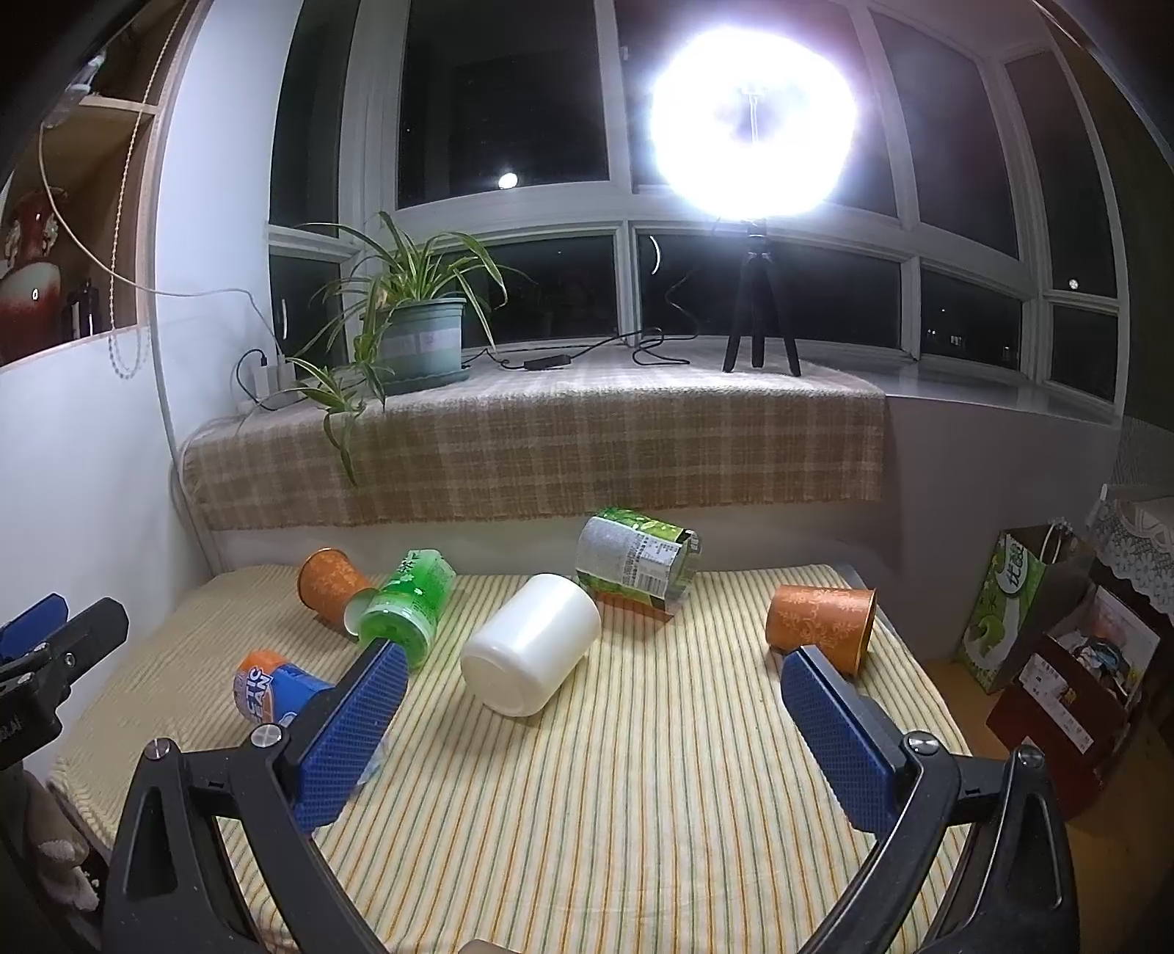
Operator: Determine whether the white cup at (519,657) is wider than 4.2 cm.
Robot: Yep.
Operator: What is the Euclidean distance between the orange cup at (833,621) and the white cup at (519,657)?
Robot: About 22.8 cm.
